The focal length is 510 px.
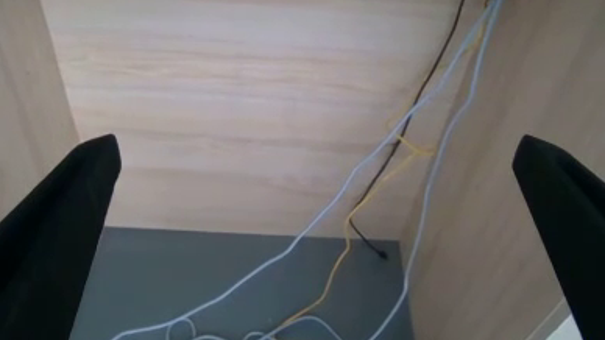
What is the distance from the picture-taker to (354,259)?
1235 mm

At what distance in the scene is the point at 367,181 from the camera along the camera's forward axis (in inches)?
44.66

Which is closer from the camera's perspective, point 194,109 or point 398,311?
point 194,109

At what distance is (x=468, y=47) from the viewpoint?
884 millimetres

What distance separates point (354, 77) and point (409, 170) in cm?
26.8

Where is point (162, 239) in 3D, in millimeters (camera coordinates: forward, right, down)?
(1233, -332, 167)

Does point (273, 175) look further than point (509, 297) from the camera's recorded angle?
Yes

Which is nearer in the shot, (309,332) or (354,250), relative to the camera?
(309,332)

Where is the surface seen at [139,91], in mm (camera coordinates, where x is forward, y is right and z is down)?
(957, -301, -144)

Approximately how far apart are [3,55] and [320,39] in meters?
0.486

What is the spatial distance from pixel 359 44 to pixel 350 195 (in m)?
0.381

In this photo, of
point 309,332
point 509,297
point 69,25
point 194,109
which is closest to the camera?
point 509,297

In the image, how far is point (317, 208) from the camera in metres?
1.202

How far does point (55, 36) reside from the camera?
87.1cm

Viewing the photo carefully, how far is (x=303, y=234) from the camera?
4.142 ft

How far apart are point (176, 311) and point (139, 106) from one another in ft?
1.482

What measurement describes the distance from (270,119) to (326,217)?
316mm

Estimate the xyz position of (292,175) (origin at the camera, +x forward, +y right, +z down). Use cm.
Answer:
(112.7, -2.2, 1.4)

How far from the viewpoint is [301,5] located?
84.6 cm

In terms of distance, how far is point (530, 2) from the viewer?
2.440ft

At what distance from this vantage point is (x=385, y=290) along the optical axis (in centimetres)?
119.1

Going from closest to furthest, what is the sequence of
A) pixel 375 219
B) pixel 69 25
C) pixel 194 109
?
pixel 69 25 < pixel 194 109 < pixel 375 219

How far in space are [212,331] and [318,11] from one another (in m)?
0.687
